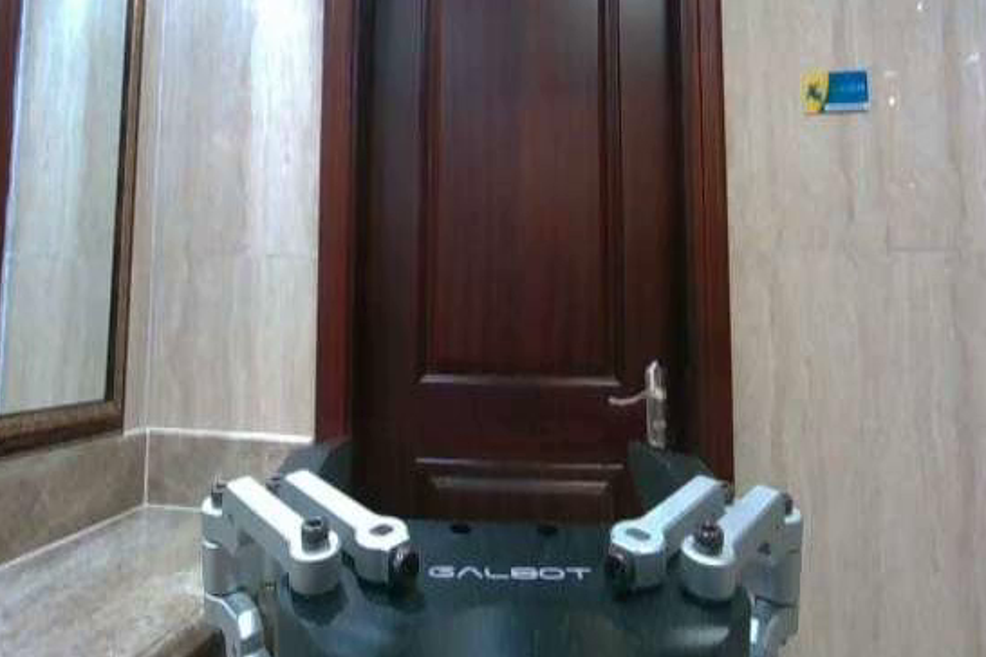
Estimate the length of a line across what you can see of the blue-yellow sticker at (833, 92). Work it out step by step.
True span ≈ 12.5 cm
Edges: (802, 93), (869, 91)
Span in pixels = √((869 - 802)² + (93 - 91)²) = 67 px
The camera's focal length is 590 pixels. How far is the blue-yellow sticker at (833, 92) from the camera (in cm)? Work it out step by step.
Distance from the camera = focal length · true span / span in pixels = 590 · 12.5 / 67 = 110.1 cm
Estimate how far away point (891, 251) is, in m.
1.10
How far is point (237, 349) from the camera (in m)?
1.22
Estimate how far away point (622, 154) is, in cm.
126.7
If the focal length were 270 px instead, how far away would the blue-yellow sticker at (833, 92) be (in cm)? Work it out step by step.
Distance from the camera = focal length · true span / span in pixels = 270 · 12.5 / 67 = 50.4 cm
